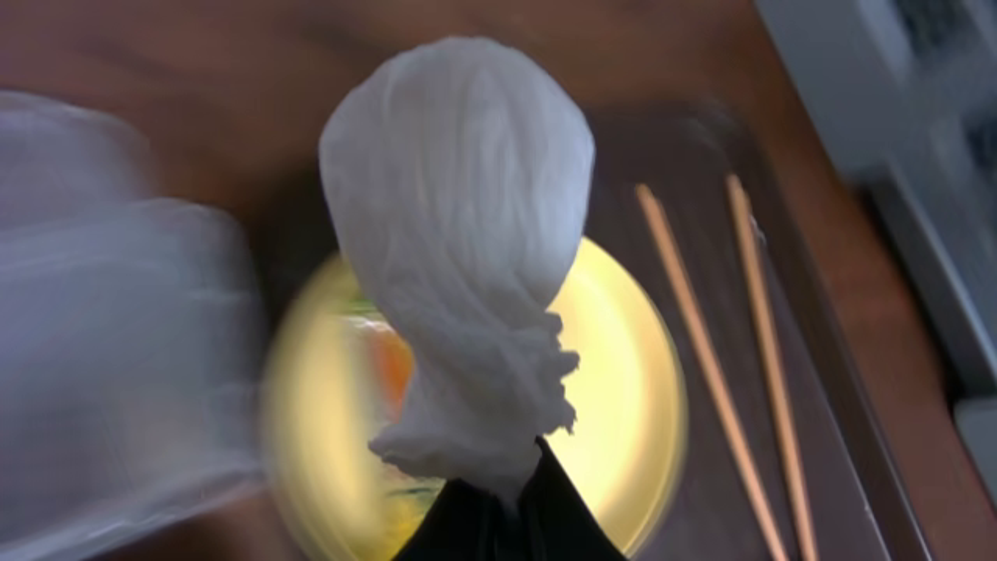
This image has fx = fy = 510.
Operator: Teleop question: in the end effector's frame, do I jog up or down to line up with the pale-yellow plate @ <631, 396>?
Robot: down
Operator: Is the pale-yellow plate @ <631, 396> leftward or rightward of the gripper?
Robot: right
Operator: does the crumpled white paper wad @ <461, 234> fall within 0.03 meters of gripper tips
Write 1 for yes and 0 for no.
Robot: 0
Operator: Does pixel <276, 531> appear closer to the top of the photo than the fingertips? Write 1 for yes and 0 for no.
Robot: 0
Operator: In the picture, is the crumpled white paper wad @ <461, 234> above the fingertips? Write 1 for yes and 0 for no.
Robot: 1
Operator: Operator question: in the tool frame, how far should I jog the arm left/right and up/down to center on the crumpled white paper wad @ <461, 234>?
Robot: left: 0.006 meters, up: 0.041 meters
